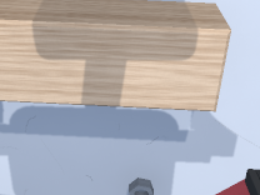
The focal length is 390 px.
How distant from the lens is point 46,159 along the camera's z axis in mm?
217

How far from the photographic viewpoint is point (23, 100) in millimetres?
157

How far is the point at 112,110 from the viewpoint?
0.201 metres

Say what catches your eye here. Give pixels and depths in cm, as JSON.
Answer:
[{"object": "block", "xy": [95, 51], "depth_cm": 14.6}]

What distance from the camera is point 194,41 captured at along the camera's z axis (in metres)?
0.143

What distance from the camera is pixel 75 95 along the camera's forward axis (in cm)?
15.5

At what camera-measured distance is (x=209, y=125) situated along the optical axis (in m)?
0.204
